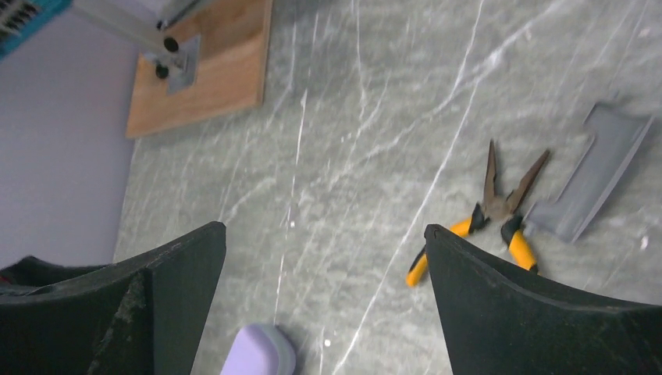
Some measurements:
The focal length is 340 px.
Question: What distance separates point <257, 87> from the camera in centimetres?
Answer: roughly 49.2 centimeters

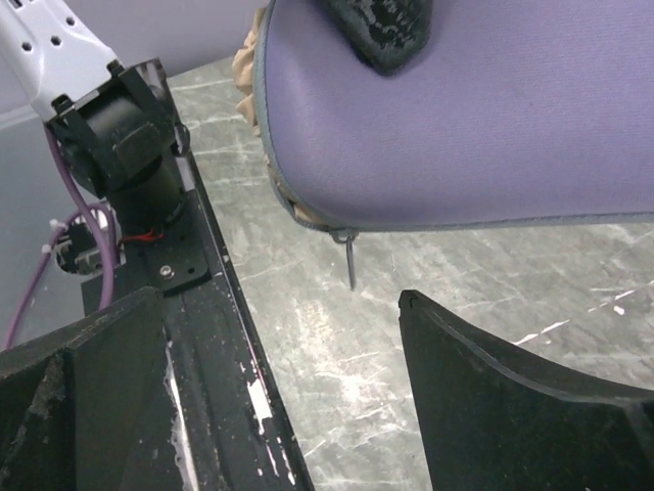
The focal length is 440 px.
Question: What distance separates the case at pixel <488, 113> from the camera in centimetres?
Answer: roughly 10.0 centimeters

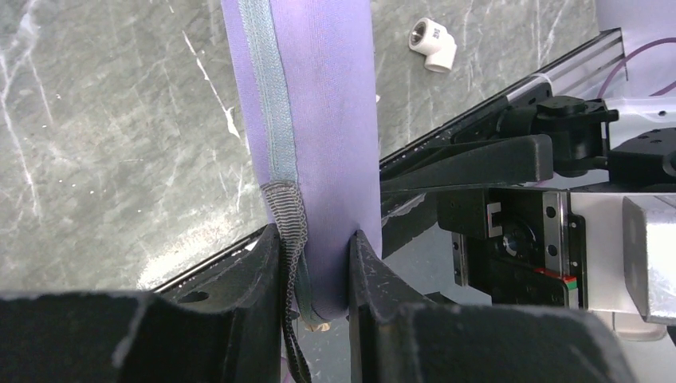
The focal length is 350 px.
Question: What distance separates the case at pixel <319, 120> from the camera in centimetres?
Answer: roughly 11.5 centimeters

